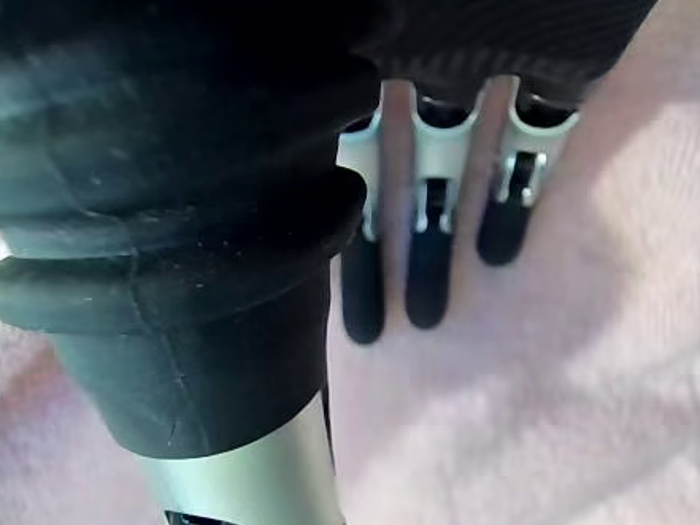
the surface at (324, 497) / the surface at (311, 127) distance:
7 centimeters
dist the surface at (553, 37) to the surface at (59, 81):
7 centimeters
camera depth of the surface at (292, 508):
8 centimeters
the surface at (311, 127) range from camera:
6 centimeters
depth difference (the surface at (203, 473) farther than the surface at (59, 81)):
3 centimeters
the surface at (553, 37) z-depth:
8 centimeters
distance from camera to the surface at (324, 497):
9 centimeters
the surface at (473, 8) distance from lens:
7 centimeters
